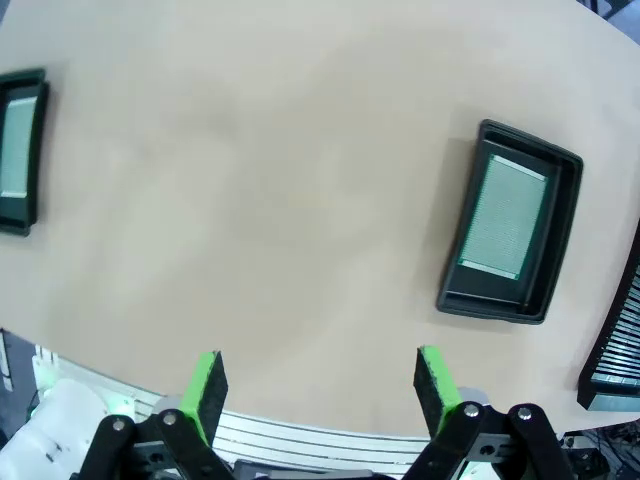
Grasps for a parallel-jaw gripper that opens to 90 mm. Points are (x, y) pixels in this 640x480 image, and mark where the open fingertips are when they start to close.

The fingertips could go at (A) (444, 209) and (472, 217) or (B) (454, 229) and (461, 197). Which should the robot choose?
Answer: A

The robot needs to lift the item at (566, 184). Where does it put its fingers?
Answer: [[426, 237], [476, 240]]

